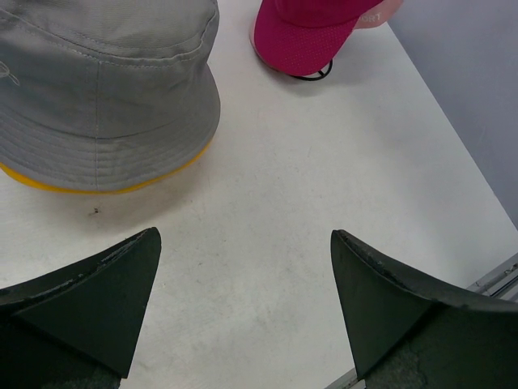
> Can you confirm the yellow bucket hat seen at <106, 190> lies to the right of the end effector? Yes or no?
no
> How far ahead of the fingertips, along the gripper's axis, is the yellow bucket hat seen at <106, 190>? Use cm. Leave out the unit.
9.4
